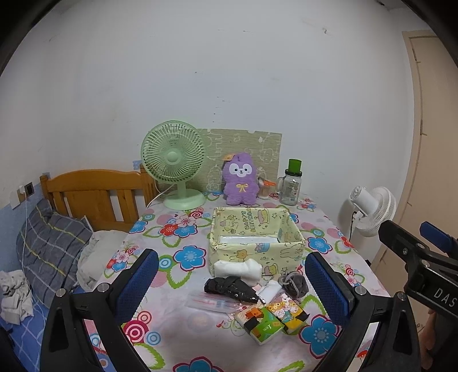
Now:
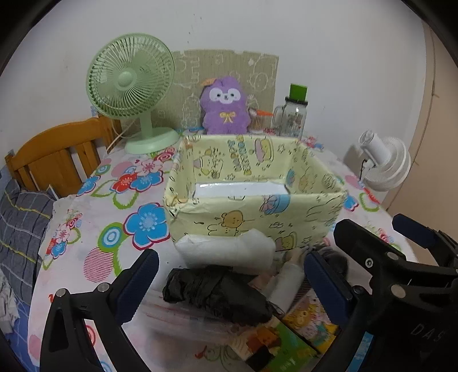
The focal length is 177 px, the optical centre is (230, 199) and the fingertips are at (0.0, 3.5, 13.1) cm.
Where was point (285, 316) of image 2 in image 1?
[267, 305]
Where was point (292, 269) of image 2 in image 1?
[273, 283]
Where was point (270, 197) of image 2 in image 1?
[259, 244]
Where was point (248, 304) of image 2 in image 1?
[247, 291]
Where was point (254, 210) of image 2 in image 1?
[252, 250]
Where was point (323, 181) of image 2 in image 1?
[294, 235]
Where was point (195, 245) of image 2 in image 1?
[223, 264]
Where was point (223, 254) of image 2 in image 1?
[236, 270]
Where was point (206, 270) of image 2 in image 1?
[227, 277]
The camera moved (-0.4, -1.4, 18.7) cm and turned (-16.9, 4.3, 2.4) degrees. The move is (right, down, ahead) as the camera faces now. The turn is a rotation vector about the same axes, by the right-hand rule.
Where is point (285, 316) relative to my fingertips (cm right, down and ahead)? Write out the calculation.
In image 1: (267, 305)
Lens distortion: large, but it mostly cancels out here
Without the rotation = (267, 305) rotated by (16.9, -4.3, -2.4) degrees = (253, 241)
Shift in y = 241 - 316 = -75 px
Pixels from centre = 241 - 199 = 42 px
Depth = (focal length * move down - pixels from centre * move ahead) / shift = (177 * (-1.4) - 42 * 18.7) / (-75) = (-247.8 - 785.4) / (-75) = -1033.2 / (-75) = 13.8 cm
Right of the camera ~ 5.2 cm
Down from the camera ~ 11.4 cm
From the fingertips = (right, down, depth) - fingertips = (5.2, 11.4, 13.8) - (0.0, 3.5, 13.1) = (5.2, 7.9, 0.7) cm
Between the fingers? no
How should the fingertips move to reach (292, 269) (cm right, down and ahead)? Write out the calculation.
In image 1: (273, 283)
Lens distortion: too large to triangulate
Depth by eye ~ 18.3 cm
Right of the camera ~ 7.1 cm
Down from the camera ~ 8.0 cm
From the fingertips = (right, down, depth) - fingertips = (7.1, 8.0, 18.3) - (0.0, 3.5, 13.1) = (7.1, 4.5, 5.2) cm
Between the fingers? no
